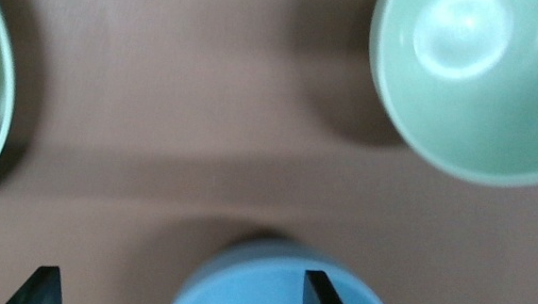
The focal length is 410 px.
- Gripper-to-green bowl located at (471,35) alignment offset, please. (in mm)
= right 150, up 110
- Along the gripper's forward direction, how far do the fingertips have left to the green bowl located at (471,35) (mm)? Just the number.
= 63
